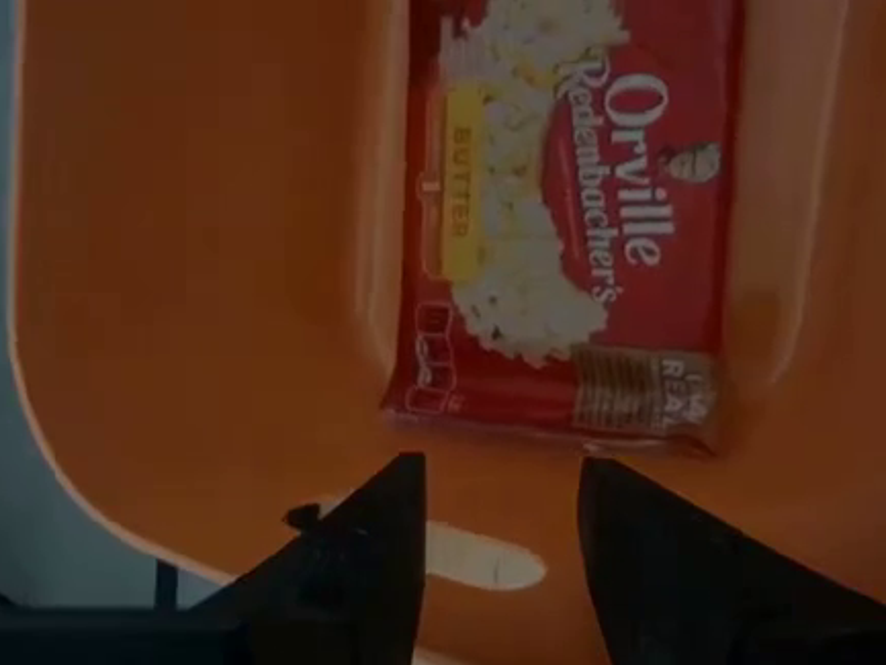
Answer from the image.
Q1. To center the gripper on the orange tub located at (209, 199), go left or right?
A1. Left

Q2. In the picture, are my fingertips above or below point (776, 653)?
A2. Above

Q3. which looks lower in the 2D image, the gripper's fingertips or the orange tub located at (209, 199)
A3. The gripper's fingertips

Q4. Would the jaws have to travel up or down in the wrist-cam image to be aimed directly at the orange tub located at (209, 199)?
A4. Up

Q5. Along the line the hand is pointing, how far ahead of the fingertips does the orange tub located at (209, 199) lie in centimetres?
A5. ~9.5 cm

